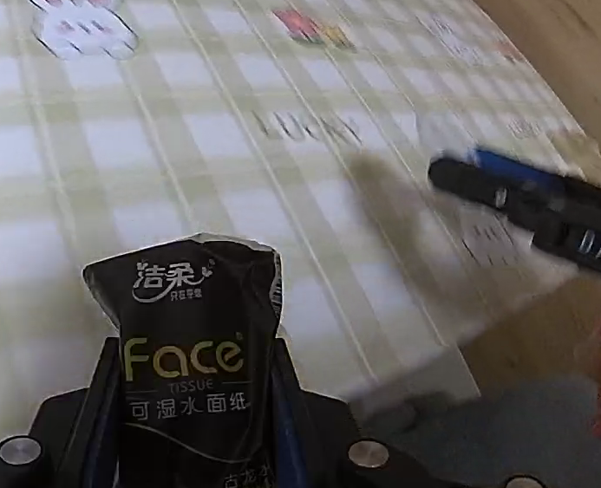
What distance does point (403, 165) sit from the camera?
40.7 centimetres

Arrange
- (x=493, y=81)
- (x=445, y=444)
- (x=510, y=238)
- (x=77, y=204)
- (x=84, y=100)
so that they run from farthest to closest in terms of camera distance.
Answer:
(x=493, y=81) > (x=445, y=444) > (x=510, y=238) > (x=84, y=100) > (x=77, y=204)

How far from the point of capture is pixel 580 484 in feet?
1.12

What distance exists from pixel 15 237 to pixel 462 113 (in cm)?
43.7

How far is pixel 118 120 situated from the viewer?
29.2 cm

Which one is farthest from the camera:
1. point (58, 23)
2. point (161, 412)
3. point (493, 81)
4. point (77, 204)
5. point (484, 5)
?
point (484, 5)

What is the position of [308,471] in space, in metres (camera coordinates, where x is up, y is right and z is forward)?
(-0.036, 0.002, 0.079)

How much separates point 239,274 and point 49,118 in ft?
0.65

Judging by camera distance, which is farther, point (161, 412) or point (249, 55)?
point (249, 55)

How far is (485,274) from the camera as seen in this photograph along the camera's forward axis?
38.6cm

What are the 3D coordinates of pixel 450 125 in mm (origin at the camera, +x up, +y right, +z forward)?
(109, 146, 488)

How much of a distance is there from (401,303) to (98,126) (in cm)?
20.9

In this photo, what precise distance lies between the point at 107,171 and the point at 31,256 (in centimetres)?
6.8

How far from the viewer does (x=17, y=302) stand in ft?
0.68

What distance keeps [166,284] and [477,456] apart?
0.41 metres

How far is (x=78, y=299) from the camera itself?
0.22 metres

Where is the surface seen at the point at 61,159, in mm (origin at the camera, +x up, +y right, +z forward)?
(44, -124, 258)

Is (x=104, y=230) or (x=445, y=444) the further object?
(x=445, y=444)

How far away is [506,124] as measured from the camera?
1.857 ft

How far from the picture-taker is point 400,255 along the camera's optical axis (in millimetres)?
349

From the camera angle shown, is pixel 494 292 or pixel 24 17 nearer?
pixel 24 17

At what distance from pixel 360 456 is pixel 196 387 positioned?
0.160ft

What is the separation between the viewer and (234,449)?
0.371ft
